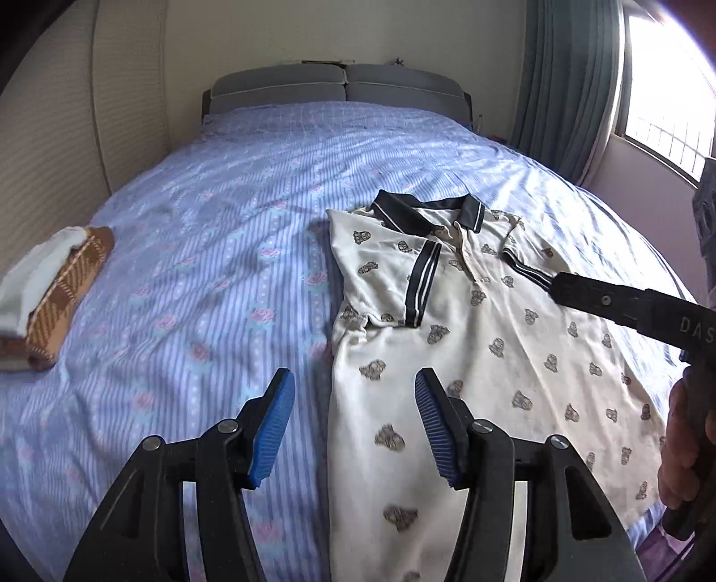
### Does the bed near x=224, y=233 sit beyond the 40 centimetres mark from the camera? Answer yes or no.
No.

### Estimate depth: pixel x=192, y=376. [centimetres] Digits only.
18.4

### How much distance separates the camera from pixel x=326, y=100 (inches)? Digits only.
53.6

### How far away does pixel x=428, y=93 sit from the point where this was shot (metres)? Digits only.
1.425

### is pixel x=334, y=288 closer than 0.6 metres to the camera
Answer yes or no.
Yes.

